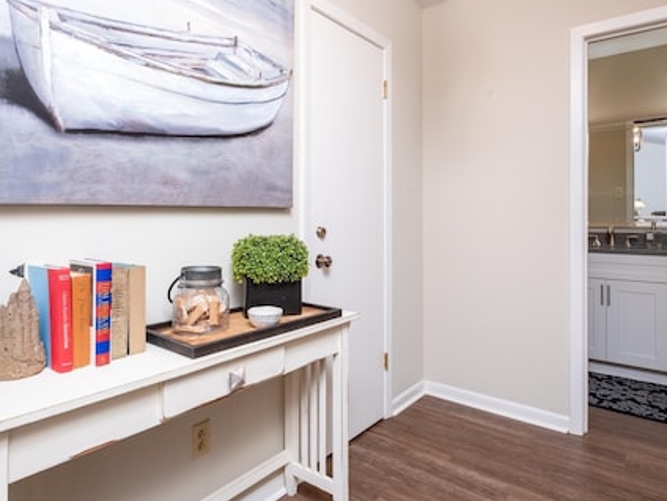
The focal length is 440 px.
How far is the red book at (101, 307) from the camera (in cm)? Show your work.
Edges: (103, 261), (103, 365)
Actual span ≈ 25.7 cm
Span in pixels = 365 - 261 = 104 px
Distance = focal length * actual span / span in pixels = 440 * 25.7 / 104 = 108.7 cm
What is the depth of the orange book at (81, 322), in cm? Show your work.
Edges: (81, 271), (82, 367)
Actual span ≈ 23.0 cm
Span in pixels = sqrt((82 - 81)^2 + (367 - 271)^2) = 96 px
Distance = focal length * actual span / span in pixels = 440 * 23.0 / 96 = 105.4 cm
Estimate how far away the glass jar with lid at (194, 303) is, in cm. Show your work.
Edges: (198, 265), (198, 333)
Actual span ≈ 20.2 cm
Span in pixels = 333 - 265 = 68 px
Distance = focal length * actual span / span in pixels = 440 * 20.2 / 68 = 130.7 cm
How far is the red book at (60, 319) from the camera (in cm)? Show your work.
Edges: (59, 266), (61, 373)
Actual span ≈ 24.8 cm
Span in pixels = sqrt((61 - 59)^2 + (373 - 266)^2) = 107 px
Distance = focal length * actual span / span in pixels = 440 * 24.8 / 107 = 102.0 cm
